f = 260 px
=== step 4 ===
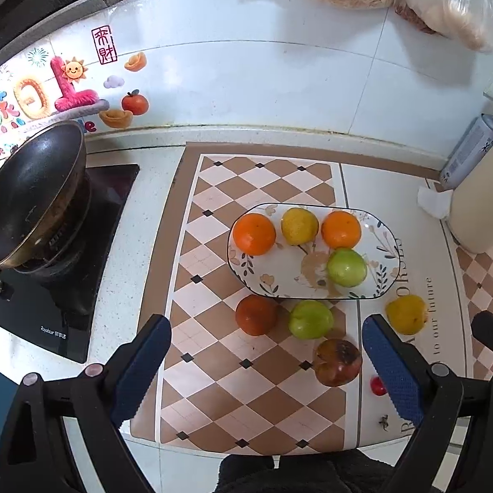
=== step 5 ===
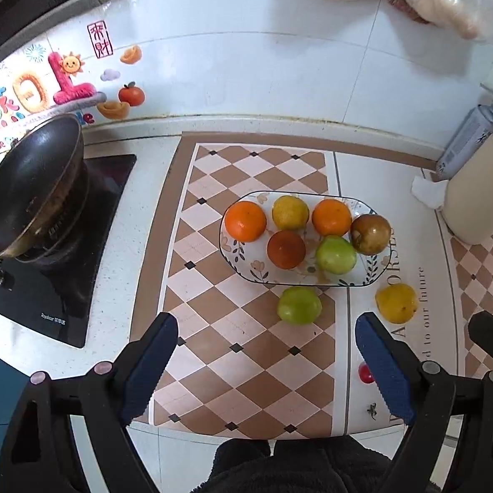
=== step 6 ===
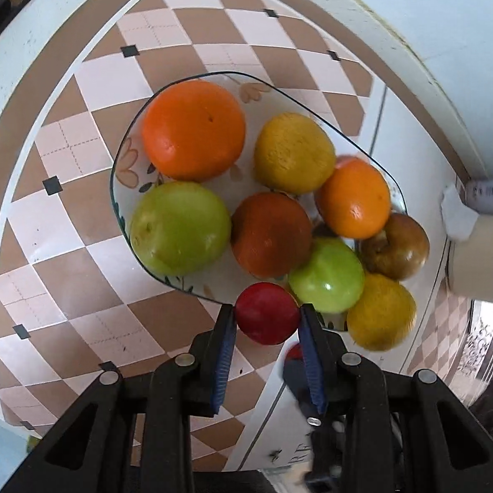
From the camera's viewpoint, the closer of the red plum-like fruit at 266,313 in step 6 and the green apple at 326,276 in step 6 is the red plum-like fruit.
